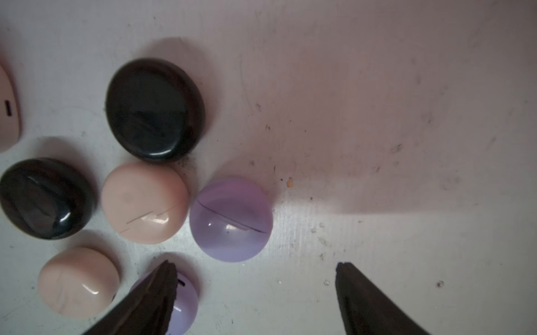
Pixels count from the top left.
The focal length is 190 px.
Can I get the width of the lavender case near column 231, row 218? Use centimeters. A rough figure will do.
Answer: Approximately 5 centimeters
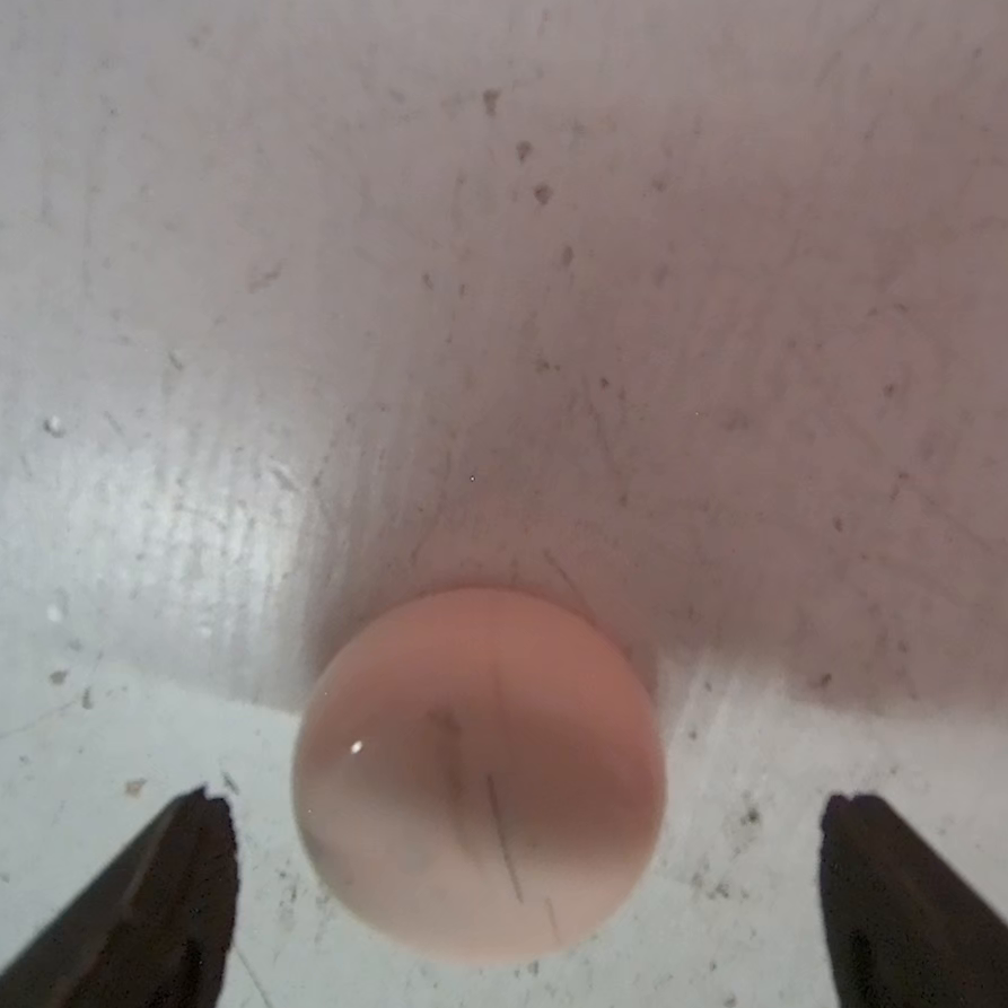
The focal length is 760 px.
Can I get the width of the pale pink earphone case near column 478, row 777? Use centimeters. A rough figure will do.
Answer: Approximately 5 centimeters
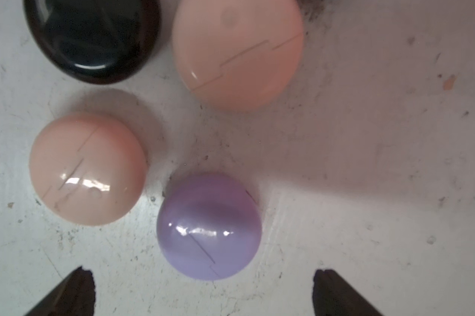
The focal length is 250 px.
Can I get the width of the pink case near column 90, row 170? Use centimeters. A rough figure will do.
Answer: Approximately 5 centimeters
